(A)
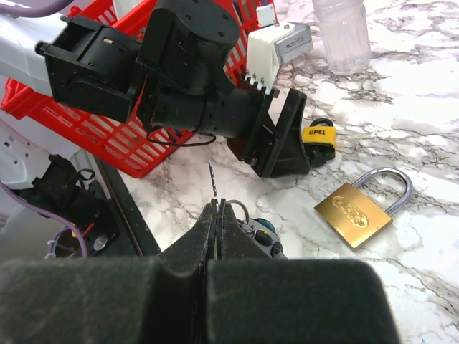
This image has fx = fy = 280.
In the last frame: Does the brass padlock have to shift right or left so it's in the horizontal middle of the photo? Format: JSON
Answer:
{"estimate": "left"}
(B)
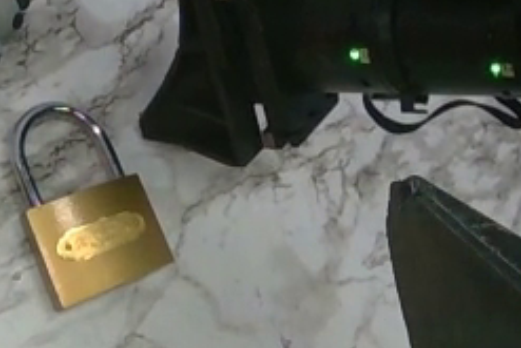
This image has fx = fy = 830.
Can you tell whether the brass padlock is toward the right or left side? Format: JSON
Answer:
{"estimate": "left"}
